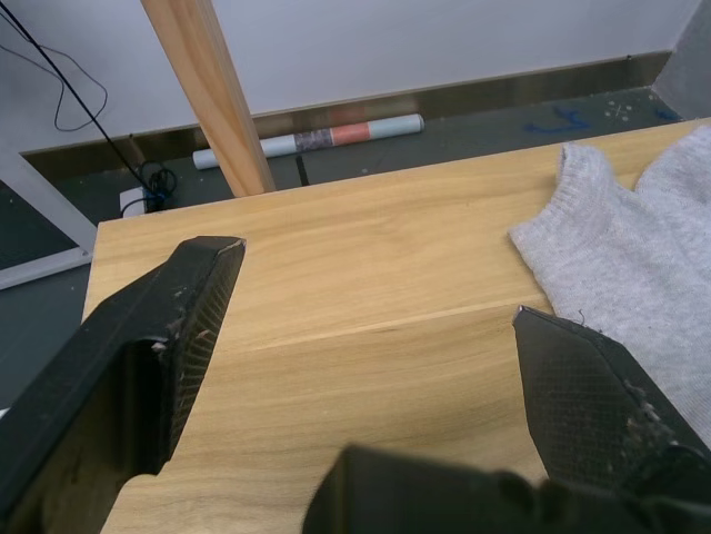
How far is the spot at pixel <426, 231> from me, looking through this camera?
25.1 centimeters
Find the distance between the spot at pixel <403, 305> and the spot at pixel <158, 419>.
17.8 centimeters
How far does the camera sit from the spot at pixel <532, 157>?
24.9 centimeters
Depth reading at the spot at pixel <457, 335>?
21.8 centimeters
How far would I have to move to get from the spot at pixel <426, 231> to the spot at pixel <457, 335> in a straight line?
6.4 centimeters
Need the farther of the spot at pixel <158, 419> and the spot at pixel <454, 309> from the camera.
the spot at pixel <454, 309>
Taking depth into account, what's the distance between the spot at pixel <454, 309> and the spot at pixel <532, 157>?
10.2 centimeters
